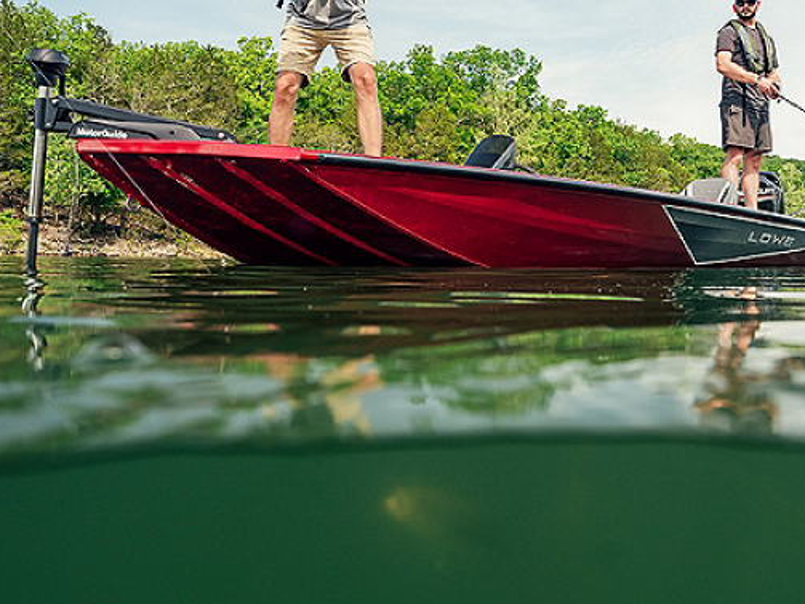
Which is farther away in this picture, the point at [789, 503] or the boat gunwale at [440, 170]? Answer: boat gunwale at [440, 170]
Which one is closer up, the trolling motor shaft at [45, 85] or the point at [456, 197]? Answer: trolling motor shaft at [45, 85]
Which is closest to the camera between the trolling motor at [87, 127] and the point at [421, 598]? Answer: point at [421, 598]
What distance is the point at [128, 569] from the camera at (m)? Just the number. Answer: 1.52
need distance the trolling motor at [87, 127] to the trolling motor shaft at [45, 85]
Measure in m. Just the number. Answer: 0.44
